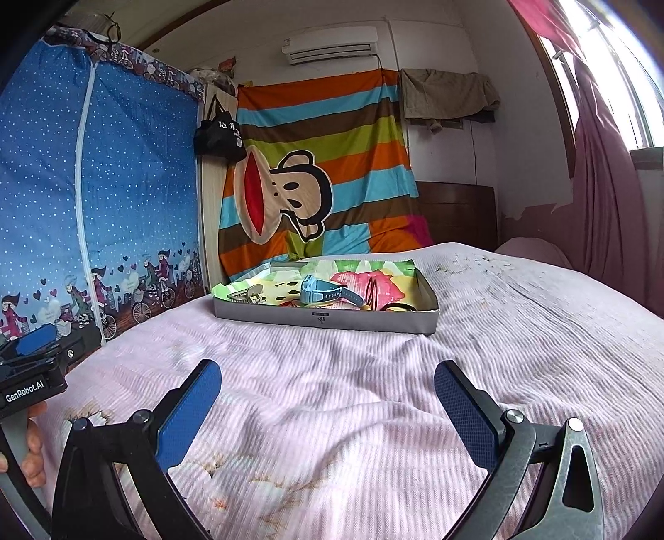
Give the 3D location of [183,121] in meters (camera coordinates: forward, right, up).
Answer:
(0.958, -0.754, 0.879)

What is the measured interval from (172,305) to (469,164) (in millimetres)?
2070

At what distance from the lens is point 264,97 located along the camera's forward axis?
4.860 ft

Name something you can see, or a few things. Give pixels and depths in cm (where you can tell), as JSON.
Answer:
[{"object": "thin brown hoop", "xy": [371, 293]}, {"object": "shallow grey tray", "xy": [324, 322], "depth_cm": 34.5}, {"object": "blue watch", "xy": [327, 293], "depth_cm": 41.9}, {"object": "pink bedspread", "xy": [353, 394], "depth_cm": 23.6}]

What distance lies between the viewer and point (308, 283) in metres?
0.42

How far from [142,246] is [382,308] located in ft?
3.14

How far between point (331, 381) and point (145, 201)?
1.06 metres

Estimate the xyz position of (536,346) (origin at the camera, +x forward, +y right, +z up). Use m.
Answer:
(0.209, 0.233, -0.063)

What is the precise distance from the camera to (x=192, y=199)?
113.6cm

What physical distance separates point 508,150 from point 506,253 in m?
0.90

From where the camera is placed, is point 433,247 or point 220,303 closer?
point 220,303

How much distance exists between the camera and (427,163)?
1583 mm

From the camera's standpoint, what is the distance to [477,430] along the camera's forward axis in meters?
0.07

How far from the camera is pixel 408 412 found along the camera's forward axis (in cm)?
18.3

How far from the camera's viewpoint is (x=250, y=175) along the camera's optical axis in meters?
1.49

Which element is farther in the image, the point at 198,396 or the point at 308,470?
the point at 308,470

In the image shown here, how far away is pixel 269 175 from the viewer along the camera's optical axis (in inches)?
59.91

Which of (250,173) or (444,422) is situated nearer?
(444,422)
